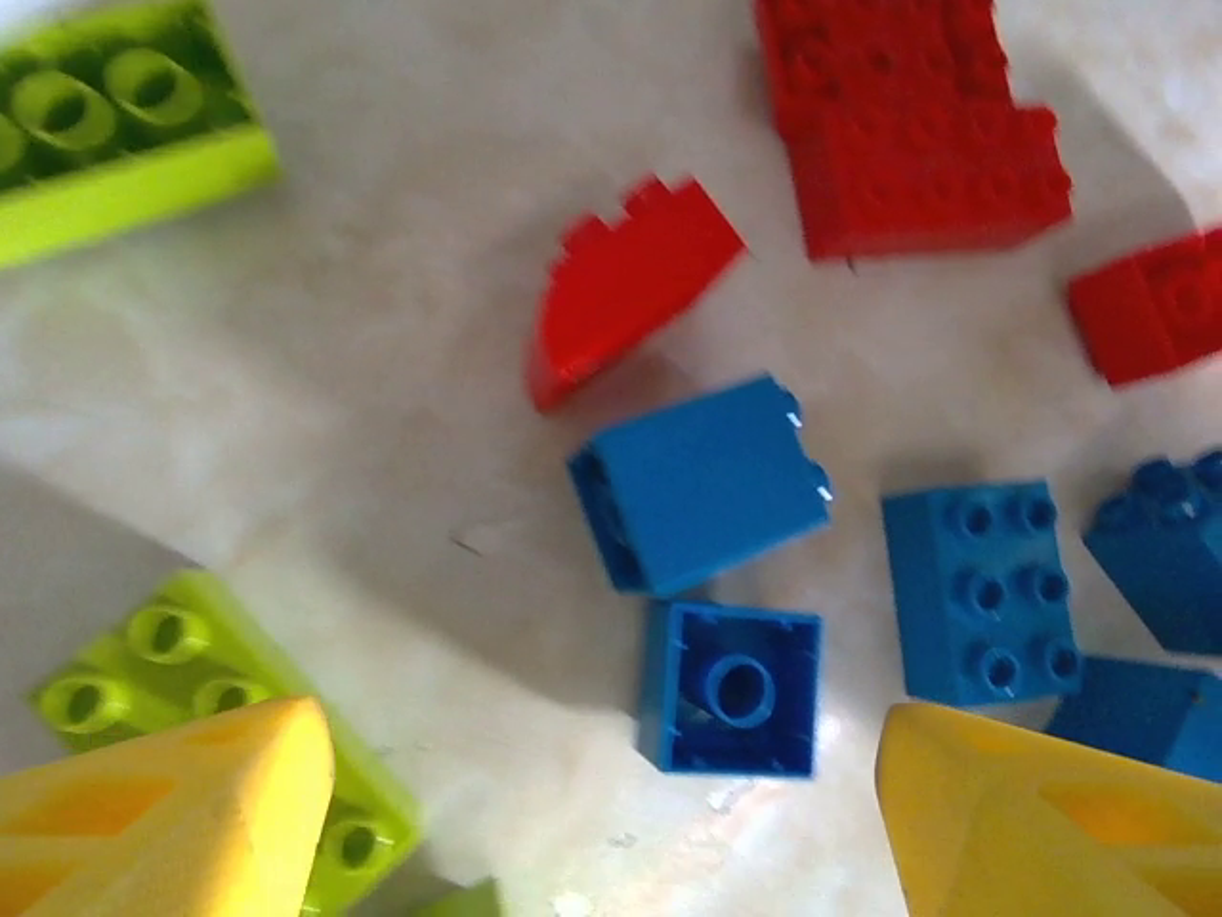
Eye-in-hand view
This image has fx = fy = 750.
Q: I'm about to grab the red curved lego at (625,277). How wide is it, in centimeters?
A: In reality, the red curved lego at (625,277) is 2.7 centimeters wide.
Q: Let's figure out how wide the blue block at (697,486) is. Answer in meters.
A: From the image, the width of the blue block at (697,486) is estimated at 0.031 meters.
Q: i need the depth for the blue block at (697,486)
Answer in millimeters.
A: Looking through the camera, the blue block at (697,486) is about 140 millimeters away.
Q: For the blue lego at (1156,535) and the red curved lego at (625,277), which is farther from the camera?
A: In this photo, of the blue lego at (1156,535) and the red curved lego at (625,277), the more distant one is the blue lego.
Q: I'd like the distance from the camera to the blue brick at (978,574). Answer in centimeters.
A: Seen from the camera, the blue brick at (978,574) lies at a depth of 16.1 centimeters.
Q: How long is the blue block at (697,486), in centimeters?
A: In real life, the blue block at (697,486) is about 4.8 centimeters long.
